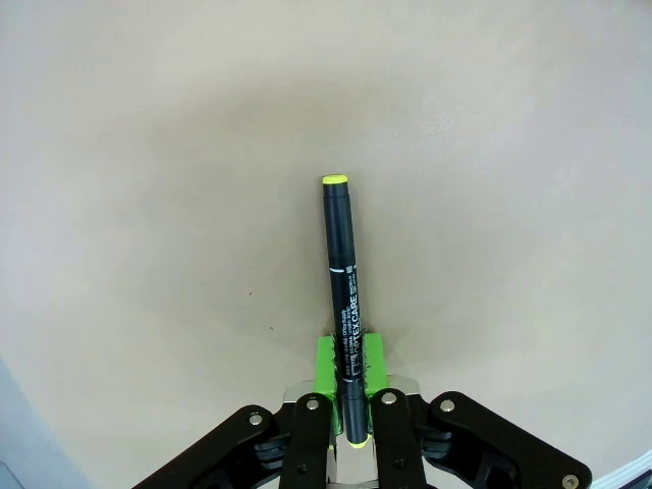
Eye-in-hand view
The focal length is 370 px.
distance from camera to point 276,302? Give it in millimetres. Estimated at 153 millimetres.
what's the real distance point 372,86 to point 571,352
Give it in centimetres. It's about 16.5 centimetres.
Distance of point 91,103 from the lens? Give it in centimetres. I'd say 12.7 centimetres.
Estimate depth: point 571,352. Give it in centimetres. Somewhere near 15.9 centimetres.
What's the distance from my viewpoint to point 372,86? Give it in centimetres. About 12.4 centimetres from the camera.
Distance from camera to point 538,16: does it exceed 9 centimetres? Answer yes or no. yes
